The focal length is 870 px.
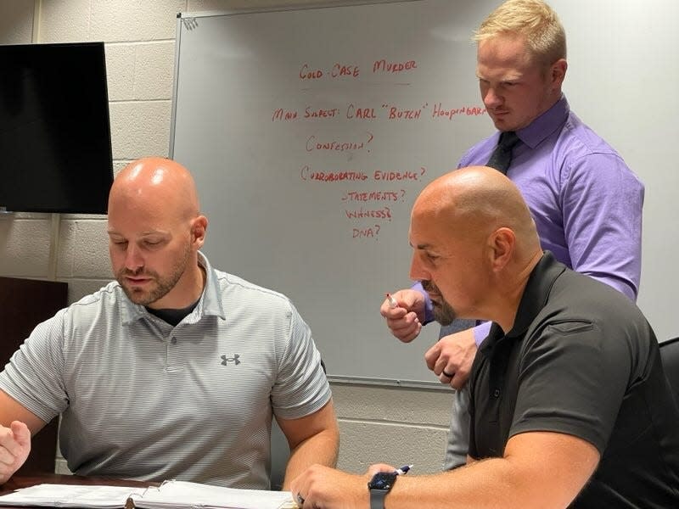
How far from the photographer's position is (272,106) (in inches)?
124

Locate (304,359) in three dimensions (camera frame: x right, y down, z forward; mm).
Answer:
(-76, 225, 1861)

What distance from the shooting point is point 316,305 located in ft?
9.93

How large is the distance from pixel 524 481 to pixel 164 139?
2.51 m

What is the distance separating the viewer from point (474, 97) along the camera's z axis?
9.47 ft

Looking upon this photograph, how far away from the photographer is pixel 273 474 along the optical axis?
6.13ft

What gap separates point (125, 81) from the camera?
338cm

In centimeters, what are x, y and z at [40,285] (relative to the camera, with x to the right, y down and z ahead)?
(-109, 11, 315)

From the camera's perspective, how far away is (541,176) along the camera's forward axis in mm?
1832

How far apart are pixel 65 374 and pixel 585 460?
111cm

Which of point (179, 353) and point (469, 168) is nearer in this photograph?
point (469, 168)

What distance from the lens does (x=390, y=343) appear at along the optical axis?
293cm

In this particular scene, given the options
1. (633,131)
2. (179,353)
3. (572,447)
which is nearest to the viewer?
(572,447)

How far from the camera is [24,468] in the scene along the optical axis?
299 centimetres

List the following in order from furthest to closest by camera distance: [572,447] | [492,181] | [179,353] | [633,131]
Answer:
[633,131] → [179,353] → [492,181] → [572,447]

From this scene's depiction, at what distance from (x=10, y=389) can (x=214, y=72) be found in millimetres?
1764

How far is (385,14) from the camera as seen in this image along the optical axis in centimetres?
301

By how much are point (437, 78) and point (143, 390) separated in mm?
1647

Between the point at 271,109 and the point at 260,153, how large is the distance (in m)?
0.16

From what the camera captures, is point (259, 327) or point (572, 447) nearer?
point (572, 447)

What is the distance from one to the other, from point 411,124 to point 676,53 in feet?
2.82

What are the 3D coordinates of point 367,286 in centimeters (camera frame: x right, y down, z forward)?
(10, 11, 297)

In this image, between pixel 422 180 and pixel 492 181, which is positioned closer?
pixel 492 181
